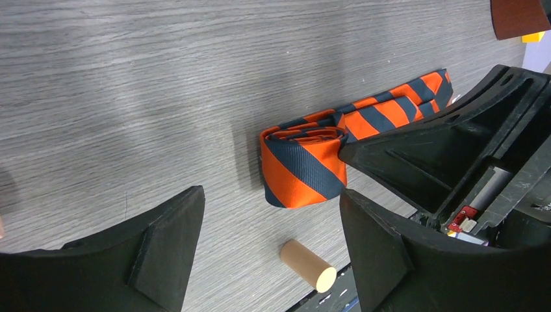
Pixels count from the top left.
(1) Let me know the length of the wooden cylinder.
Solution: 56 millimetres
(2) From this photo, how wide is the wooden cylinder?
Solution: 23 millimetres
